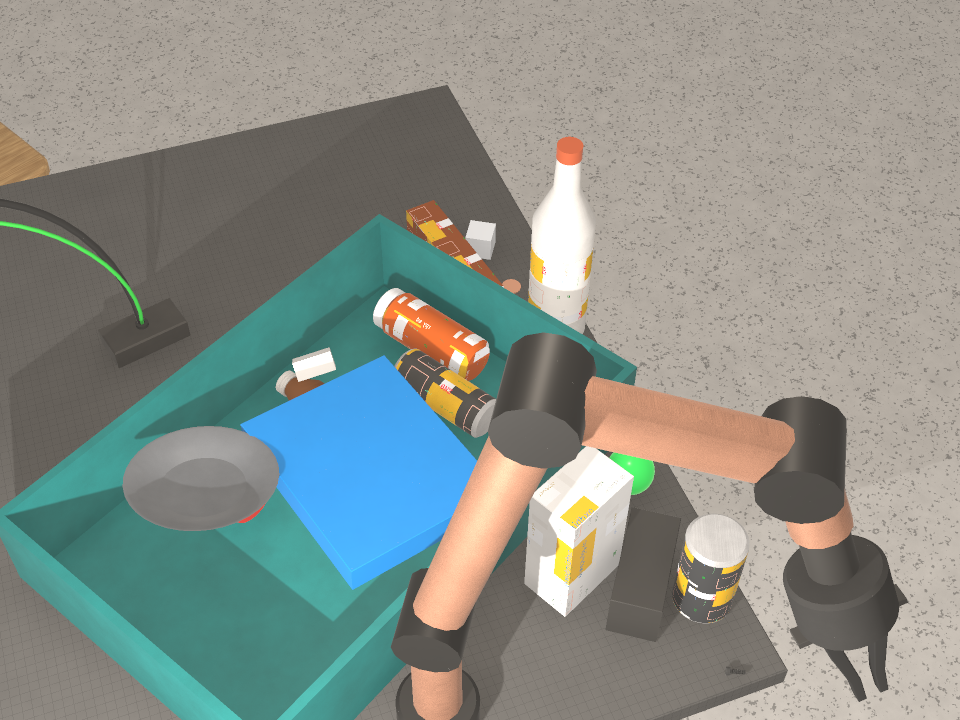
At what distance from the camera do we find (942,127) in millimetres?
3398

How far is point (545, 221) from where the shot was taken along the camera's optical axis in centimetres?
152.5

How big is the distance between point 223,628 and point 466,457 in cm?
32.1

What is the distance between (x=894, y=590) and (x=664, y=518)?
0.403 m

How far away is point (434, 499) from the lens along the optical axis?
55.08 inches

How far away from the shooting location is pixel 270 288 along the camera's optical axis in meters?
1.729

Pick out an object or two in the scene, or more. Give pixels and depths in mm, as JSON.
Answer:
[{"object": "jar", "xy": [431, 333], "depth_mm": 1600}, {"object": "can", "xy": [447, 392], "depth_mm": 1547}]

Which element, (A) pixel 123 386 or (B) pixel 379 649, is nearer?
(B) pixel 379 649

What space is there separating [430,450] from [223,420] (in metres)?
0.292

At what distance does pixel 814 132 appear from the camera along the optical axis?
338.0 cm

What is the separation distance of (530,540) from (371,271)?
484 millimetres

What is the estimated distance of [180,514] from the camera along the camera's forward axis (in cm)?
136.9

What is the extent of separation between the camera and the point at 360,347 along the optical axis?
1.658 m

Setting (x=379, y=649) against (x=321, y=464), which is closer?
(x=379, y=649)

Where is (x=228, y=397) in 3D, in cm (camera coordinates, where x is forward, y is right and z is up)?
(156.7, -30.5, -4.5)

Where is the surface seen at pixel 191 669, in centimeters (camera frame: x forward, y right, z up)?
(136.3, -30.4, -32.6)

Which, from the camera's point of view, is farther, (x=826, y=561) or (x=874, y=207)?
(x=874, y=207)

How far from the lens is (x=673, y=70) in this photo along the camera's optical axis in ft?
11.639
